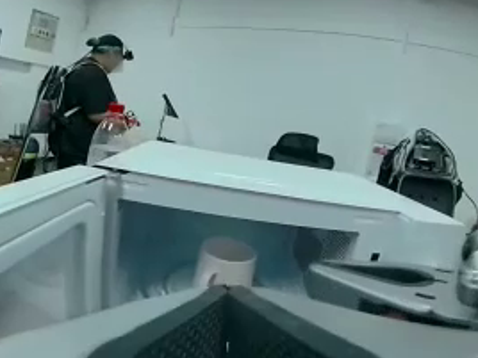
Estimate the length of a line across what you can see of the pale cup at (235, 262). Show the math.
True size ≈ 7.8 cm
Edges: (199, 261), (256, 263)
Size in pixels = sqrt((256 - 199)^2 + (263 - 261)^2) = 57 px
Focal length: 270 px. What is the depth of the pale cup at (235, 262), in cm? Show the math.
Distance from the camera = focal length * true size / size in pixels = 270 * 7.8 / 57 = 36.9 cm
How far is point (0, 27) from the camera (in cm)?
271.1
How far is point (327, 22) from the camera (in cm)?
244.1
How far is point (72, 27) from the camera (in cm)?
367.2
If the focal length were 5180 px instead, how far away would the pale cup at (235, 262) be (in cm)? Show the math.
Distance from the camera = focal length * true size / size in pixels = 5180 * 7.8 / 57 = 708.8 cm
